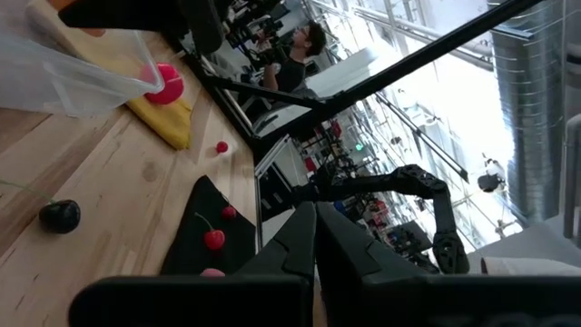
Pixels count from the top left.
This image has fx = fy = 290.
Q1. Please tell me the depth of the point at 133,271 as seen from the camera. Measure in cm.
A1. 27 cm

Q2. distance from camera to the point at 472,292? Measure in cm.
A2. 4 cm

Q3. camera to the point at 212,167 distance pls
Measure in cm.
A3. 53 cm

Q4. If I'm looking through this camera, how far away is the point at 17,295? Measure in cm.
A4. 18 cm

